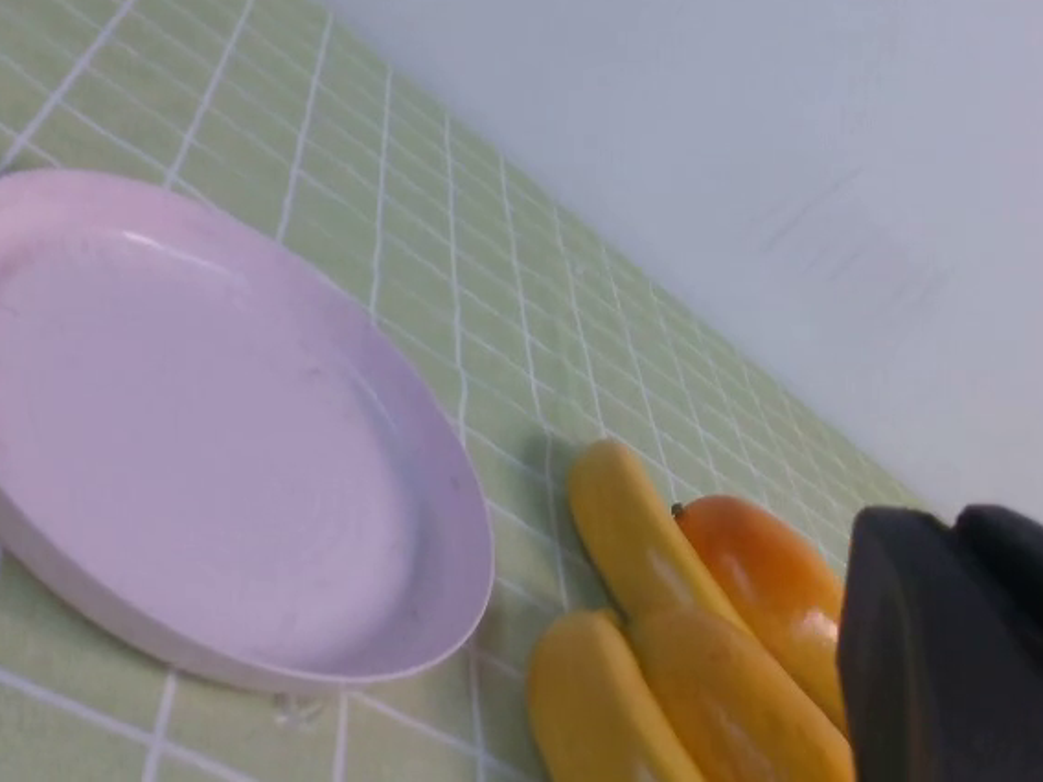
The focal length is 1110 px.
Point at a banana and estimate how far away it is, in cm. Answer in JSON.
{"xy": [631, 534], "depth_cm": 40.9}
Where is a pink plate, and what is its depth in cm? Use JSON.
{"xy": [194, 433], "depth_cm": 31.5}
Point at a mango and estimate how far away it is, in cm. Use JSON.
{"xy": [764, 580], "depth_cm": 43.2}
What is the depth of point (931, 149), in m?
0.749
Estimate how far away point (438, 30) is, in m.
0.694
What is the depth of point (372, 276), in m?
0.473
